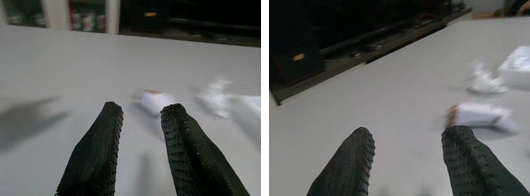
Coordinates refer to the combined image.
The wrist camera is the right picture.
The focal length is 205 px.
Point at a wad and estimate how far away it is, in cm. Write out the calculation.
Location: (476, 115)
Edges: (481, 128), (484, 104)
Span in the image = √((484 - 481)² + (128 - 104)²) = 24 px
Real span ≈ 3.4 cm
Distance from the camera = focal length · real span / span in the image = 205 · 3.4 / 24 = 29.0 cm
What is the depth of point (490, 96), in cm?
36.4
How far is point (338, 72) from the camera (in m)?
1.008
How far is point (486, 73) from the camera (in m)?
0.423
